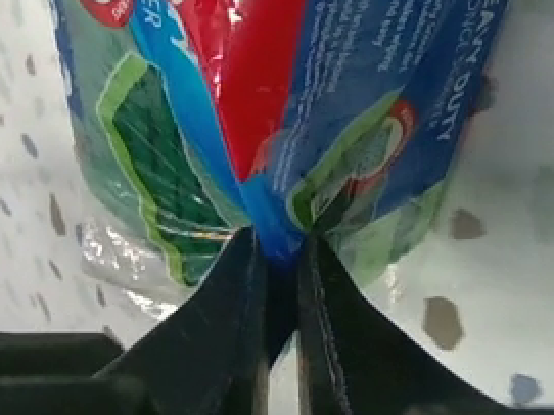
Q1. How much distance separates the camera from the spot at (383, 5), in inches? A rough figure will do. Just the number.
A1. 4

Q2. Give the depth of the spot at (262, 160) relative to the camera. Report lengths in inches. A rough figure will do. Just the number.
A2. 4

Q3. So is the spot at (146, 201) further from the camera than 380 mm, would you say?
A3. no

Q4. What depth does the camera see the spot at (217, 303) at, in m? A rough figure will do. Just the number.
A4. 0.11

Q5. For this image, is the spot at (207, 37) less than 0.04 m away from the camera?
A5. no

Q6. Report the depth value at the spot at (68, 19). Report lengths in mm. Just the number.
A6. 145

